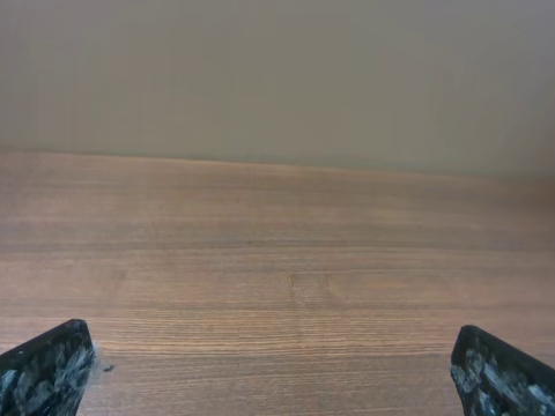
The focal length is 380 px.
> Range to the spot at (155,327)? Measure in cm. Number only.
31.1
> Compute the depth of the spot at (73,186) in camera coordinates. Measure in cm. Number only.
49.8
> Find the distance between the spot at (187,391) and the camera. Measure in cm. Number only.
26.5
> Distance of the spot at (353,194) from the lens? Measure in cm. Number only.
56.4
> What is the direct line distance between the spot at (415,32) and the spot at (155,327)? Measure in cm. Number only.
54.0
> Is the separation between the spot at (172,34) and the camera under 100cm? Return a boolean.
True
